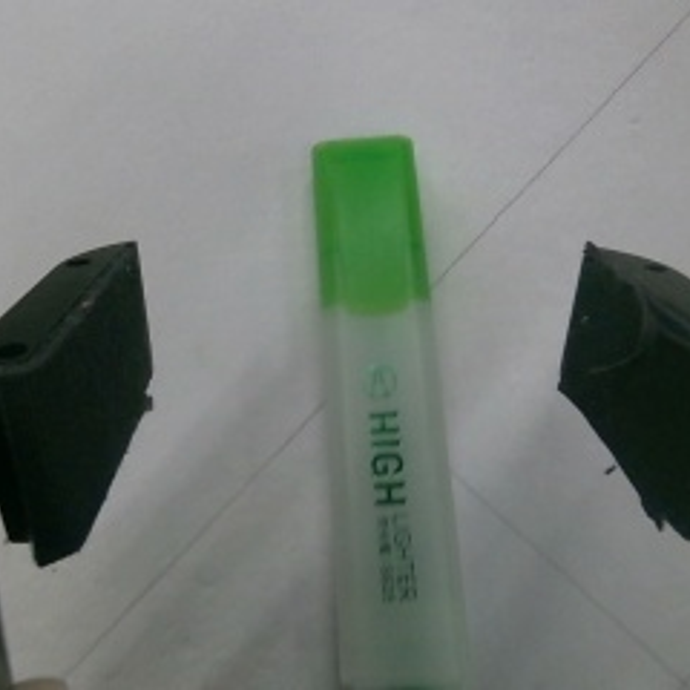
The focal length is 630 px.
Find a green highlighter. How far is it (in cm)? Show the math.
Location: (386, 432)
Edges: (331, 417), (440, 411)
Span in pixels = √((440 - 331)² + (417 - 411)²) = 109 px
True span ≈ 2.2 cm
Depth = focal length · true span / span in pixels = 630 · 2.2 / 109 = 12.7 cm
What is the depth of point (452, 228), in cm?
14.8
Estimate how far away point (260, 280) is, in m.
0.148
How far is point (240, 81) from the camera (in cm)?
16.0
